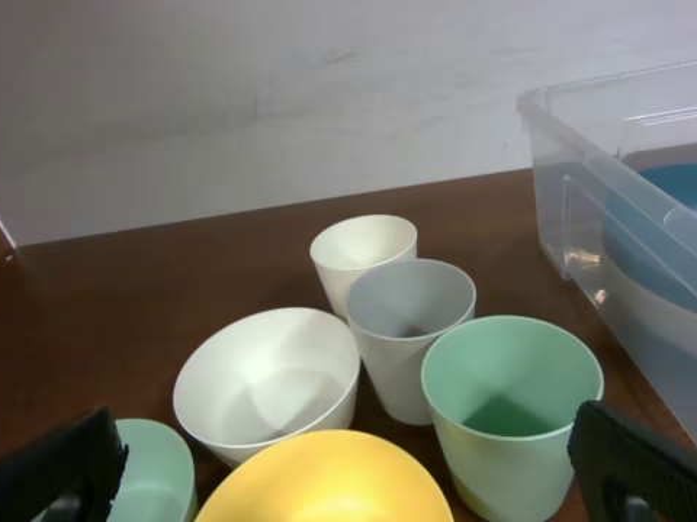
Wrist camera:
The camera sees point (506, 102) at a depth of 55.7 centimetres.
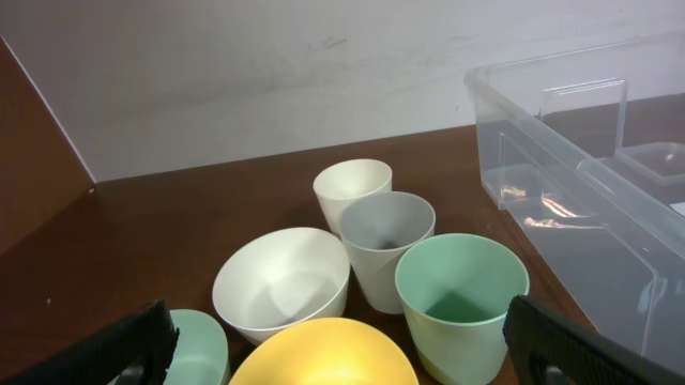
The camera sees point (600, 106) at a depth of 40.8 centimetres.
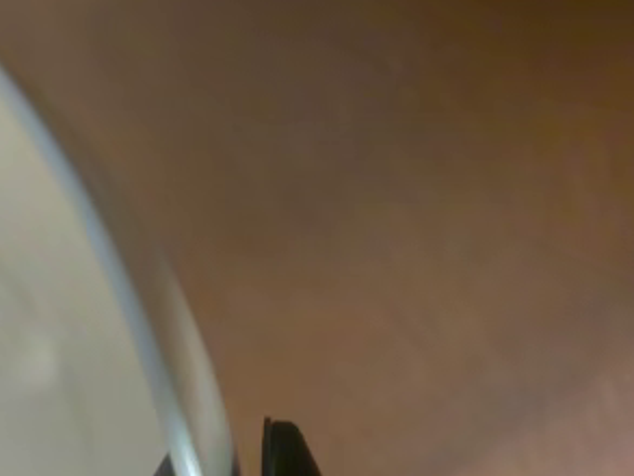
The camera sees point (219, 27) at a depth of 31.7 centimetres.
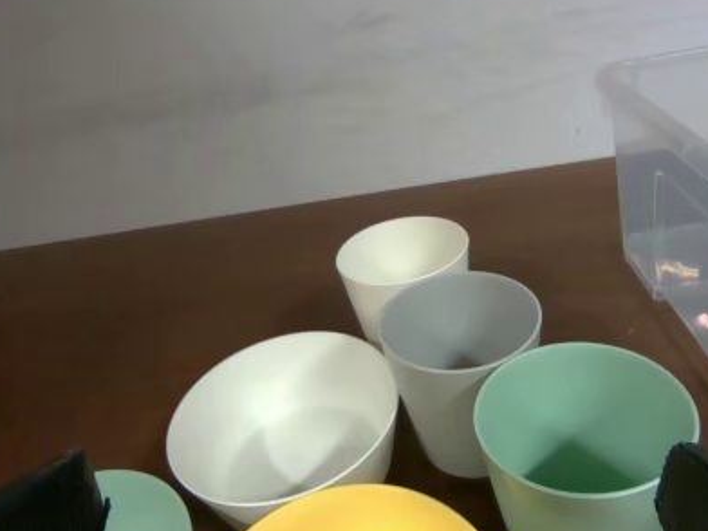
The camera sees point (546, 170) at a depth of 58.7 centimetres.
